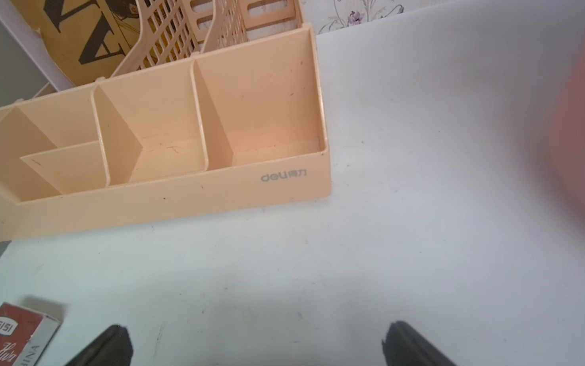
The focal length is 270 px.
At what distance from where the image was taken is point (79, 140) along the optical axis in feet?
0.717

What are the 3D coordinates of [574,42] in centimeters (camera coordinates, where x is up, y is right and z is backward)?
(12.0, 25.4, -28.1)

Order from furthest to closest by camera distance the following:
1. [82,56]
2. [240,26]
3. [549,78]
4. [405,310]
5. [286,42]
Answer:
[240,26] > [549,78] > [82,56] > [286,42] > [405,310]

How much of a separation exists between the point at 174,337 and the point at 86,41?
23.8 centimetres

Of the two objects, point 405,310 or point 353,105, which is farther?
point 353,105

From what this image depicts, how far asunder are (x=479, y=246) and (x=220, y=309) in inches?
6.21

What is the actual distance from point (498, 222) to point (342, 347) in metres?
0.117

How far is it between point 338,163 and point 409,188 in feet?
0.181

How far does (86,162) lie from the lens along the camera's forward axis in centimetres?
19.7

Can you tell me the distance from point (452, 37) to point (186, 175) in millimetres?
325

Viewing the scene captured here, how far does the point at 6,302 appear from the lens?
168mm

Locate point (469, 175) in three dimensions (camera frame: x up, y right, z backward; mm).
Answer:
(5, 119, -202)

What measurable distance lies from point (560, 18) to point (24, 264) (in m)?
0.564

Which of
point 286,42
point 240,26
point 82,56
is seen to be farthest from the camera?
point 240,26

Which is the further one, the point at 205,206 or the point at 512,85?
the point at 512,85

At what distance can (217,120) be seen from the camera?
0.208 meters

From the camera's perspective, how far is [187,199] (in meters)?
0.191

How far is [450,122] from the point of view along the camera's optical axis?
238 mm

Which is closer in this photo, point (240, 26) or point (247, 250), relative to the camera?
point (247, 250)

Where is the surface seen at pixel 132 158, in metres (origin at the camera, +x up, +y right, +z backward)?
(0.020, -0.139, -0.215)

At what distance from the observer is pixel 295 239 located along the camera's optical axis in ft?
0.616

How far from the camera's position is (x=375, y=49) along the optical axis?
339mm

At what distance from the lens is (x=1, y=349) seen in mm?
148
